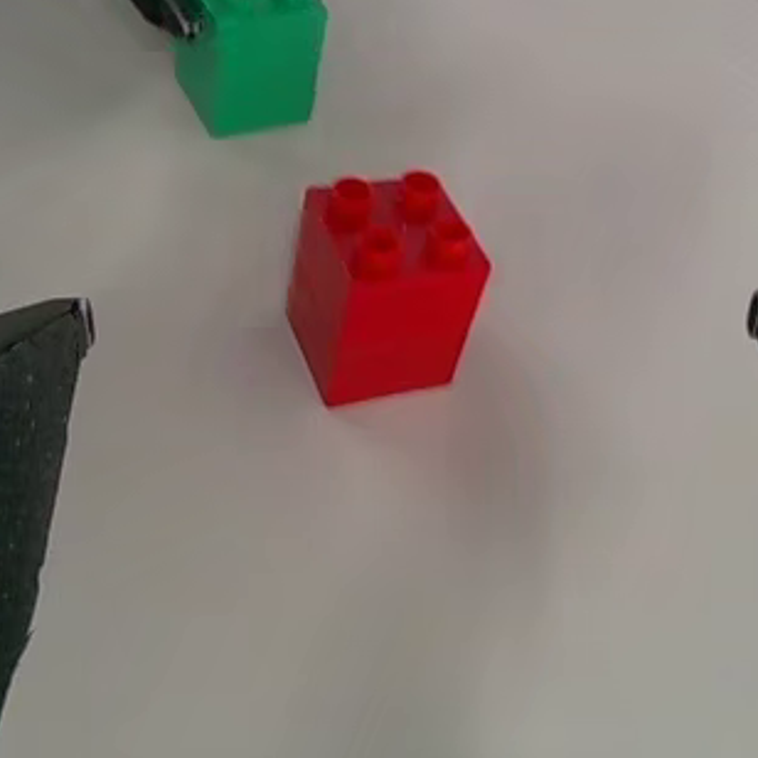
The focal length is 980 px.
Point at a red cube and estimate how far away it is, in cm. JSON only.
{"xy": [387, 262], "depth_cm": 19.0}
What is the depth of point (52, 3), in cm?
30.8
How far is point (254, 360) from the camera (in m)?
0.218
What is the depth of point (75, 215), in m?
0.242
